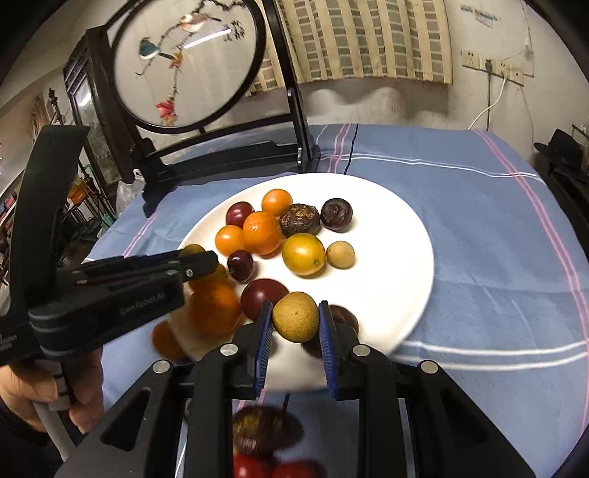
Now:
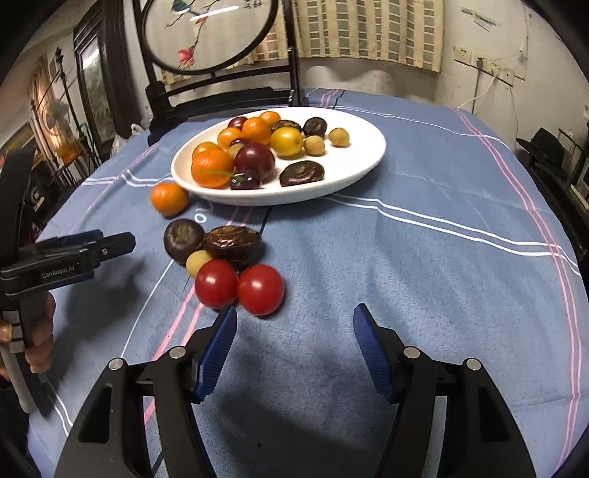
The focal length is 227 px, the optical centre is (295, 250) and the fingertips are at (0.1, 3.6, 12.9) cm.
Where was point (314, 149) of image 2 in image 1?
[341, 261]
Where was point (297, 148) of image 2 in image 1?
[319, 266]
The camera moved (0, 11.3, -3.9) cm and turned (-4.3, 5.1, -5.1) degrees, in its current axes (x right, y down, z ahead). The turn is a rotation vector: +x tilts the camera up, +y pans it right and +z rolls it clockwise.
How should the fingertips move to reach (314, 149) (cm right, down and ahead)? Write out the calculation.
Match in image 1: (341, 261)
Lens distortion: too large to triangulate
Estimated depth ≈ 24.1 cm
Right of the camera ≈ 2.1 cm
Down from the camera ≈ -11.6 cm
From the fingertips = (right, down, depth) - fingertips = (2.1, -11.6, 24.1) - (0.1, 3.6, 12.9) = (2.0, -15.2, 11.2) cm
Would closing now pinch that exact spot? no
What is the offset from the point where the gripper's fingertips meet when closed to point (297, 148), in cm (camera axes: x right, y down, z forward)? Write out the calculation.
Match in image 1: (319, 266)
Lens distortion: too large to triangulate
Estimated depth ≈ 23.5 cm
Right of the camera ≈ 0.2 cm
Down from the camera ≈ -11.4 cm
From the fingertips = (right, down, depth) - fingertips = (0.2, -11.4, 23.5) - (0.1, 3.6, 12.9) = (0.1, -15.0, 10.6) cm
Would closing now pinch that exact spot? no
